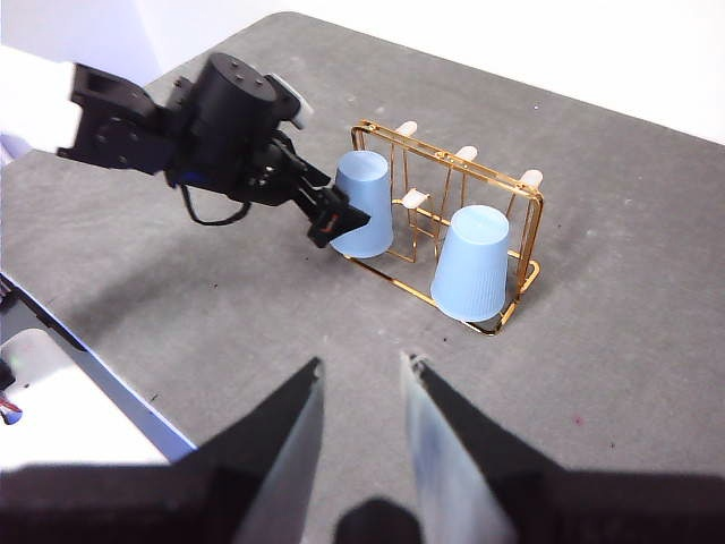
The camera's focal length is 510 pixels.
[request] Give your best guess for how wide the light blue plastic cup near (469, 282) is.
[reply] 6.8 centimetres.
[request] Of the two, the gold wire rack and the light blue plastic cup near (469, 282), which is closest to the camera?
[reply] The light blue plastic cup.
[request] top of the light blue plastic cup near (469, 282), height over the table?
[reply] 14.6 centimetres.
